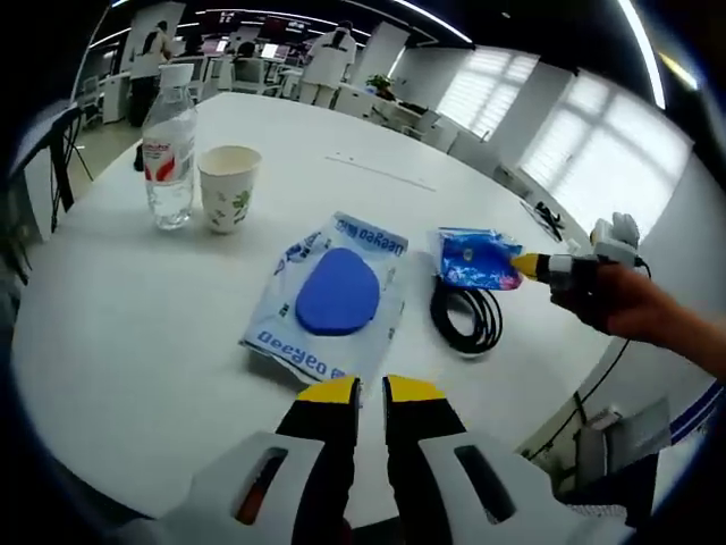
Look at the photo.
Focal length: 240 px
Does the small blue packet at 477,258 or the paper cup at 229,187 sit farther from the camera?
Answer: The small blue packet, I'd say.
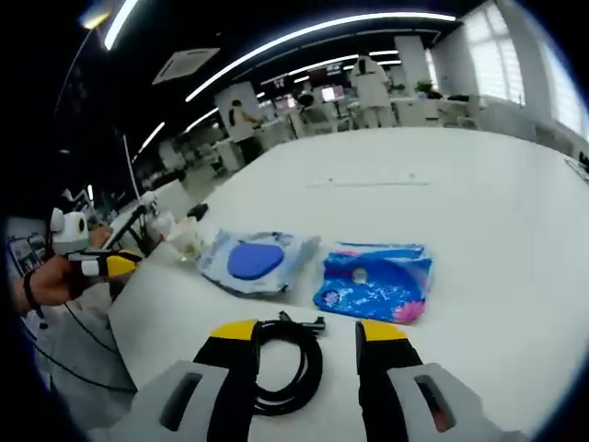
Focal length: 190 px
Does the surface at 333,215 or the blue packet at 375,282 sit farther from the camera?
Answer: The surface at 333,215, I'd say.
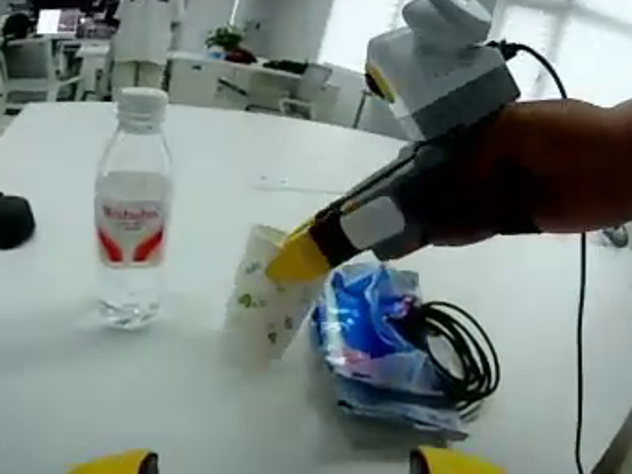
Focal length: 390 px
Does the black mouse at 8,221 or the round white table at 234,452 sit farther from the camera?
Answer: The black mouse, I'd say.
